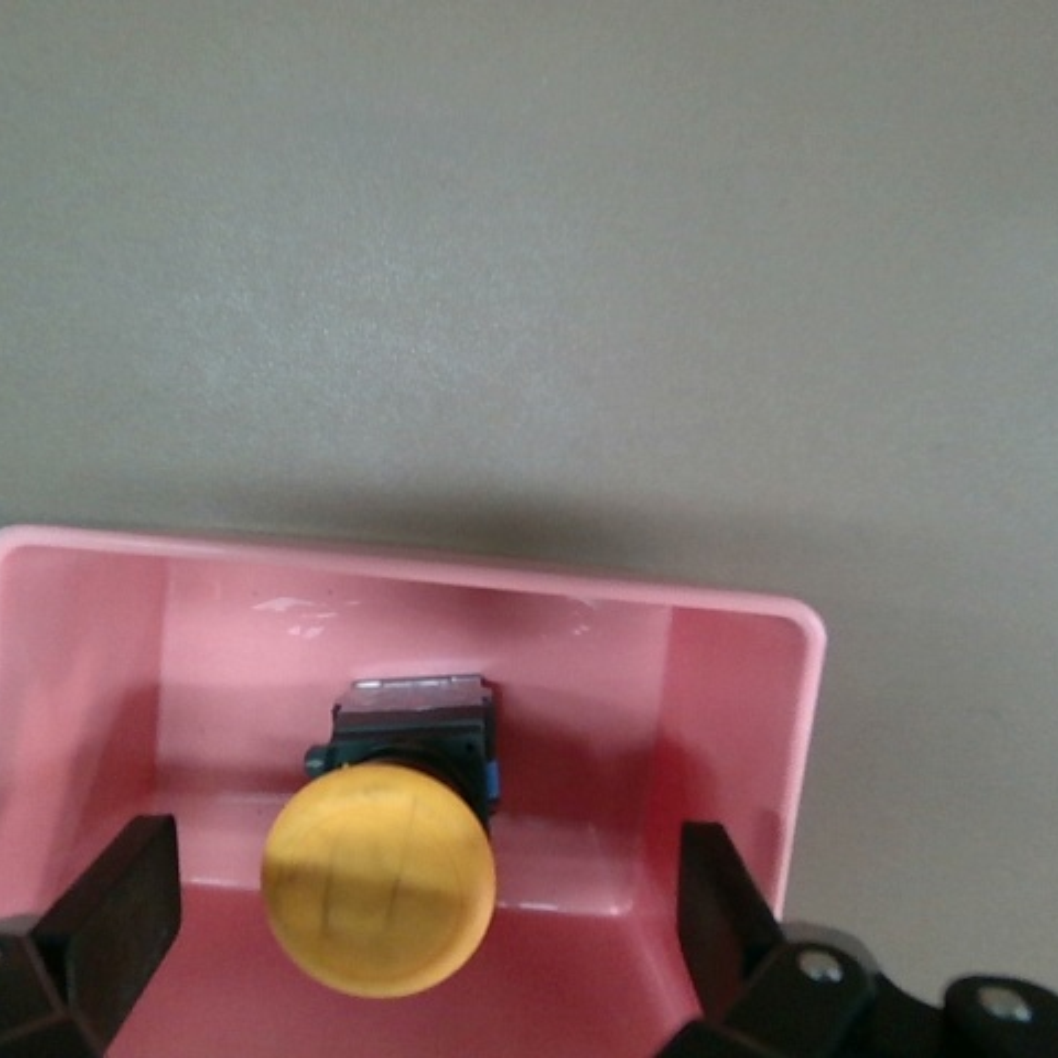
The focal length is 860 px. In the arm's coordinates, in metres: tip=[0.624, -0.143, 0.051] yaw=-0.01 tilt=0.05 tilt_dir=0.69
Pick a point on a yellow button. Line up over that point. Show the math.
Yellow button: at (380, 880)
Spot straight below the gripper: (436, 842)
Error right in the picture ≈ -0.008 m
Error up in the picture ≈ 0.007 m (measured in the arm's xy plane; from this camera angle, the point appears below the landing spot)
Picture right, in the arm's axes = (cos(yaw), sin(yaw)) = (cos(-0.01), sin(-0.01)) = (1.000, -0.010)
Picture up, in the arm's axes = (-sin(yaw), cos(yaw)) = (0.010, 1.000)
Move = error right × picture right + error up × picture up = -0.008 × (1.000, -0.010) + 0.007 × (0.010, 1.000) = (-0.008, 0.007) m
Goal = tip + move = (0.624, -0.143) + (-0.008, 0.007) = (0.616, -0.136) m
Distance to move = √((-0.008)² + 0.007²) = 0.011 m
Lined up to begin with (within 0.02 m)? 0.011 < 0.02, so yes
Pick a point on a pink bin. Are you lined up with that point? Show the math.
Pink bin: at (71, 664)
Spot straight below the gripper: (436, 842)
Error right in the picture ≈ -0.070 m
Error up in the picture ≈ 0.034 m
Picture right, in the arm's axes = (cos(yaw), sin(yaw)) = (cos(-0.01), sin(-0.01)) = (1.000, -0.010)
Picture up, in the arm's axes = (-sin(yaw), cos(yaw)) = (0.010, 1.000)
Move = error right × picture right + error up × picture up = -0.070 × (1.000, -0.010) + 0.034 × (0.010, 1.000) = (-0.070, 0.035) m
Goal = tip + move = (0.624, -0.143) + (-0.070, 0.035) = (0.554, -0.108) m
Distance to move = √((-0.070)² + 0.035²) = 0.078 m
Lined up (within 0.02 m)? 0.078 ≥ 0.02, so no
